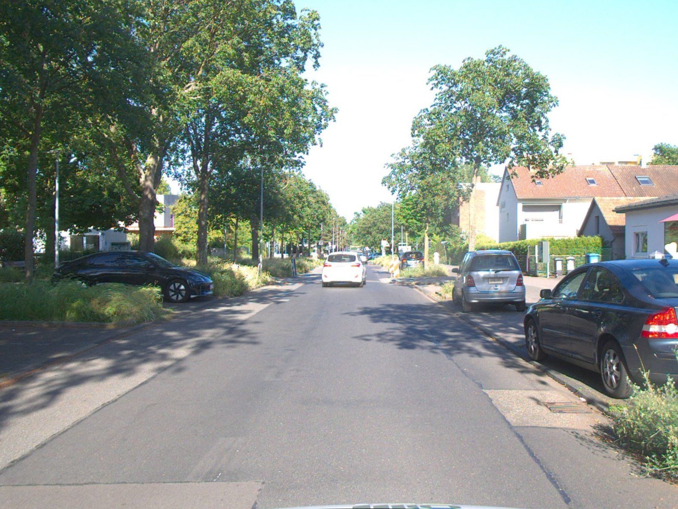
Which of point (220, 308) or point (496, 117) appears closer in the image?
point (220, 308)

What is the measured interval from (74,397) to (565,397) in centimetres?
551

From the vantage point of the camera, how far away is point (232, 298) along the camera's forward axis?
23481mm

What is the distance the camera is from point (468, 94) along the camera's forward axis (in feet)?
74.4

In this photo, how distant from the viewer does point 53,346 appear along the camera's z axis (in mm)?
11756

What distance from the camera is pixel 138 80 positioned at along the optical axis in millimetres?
14328

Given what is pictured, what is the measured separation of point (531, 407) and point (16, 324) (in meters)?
11.2

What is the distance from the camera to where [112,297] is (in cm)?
1568

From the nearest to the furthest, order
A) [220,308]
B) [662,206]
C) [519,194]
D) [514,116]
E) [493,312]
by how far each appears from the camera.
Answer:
[493,312]
[220,308]
[514,116]
[662,206]
[519,194]

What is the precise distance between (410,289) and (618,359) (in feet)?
66.8

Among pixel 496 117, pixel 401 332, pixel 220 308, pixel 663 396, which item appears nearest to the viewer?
pixel 663 396

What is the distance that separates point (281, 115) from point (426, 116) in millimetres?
5871

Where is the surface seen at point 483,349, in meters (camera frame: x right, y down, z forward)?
(2.36, 1.48, 11.10)

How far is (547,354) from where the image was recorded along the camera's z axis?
990cm

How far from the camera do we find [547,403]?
24.5ft

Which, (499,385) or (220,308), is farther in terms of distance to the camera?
(220,308)

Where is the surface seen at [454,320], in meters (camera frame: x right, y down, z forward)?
(2.68, 1.47, 15.78)

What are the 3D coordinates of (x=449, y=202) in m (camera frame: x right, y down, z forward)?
(6.46, -2.93, 39.75)

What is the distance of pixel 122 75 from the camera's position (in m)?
15.1

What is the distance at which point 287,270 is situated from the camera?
145 feet

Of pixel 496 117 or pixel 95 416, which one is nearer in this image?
pixel 95 416

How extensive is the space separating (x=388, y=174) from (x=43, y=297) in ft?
97.1

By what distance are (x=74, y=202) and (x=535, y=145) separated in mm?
28458
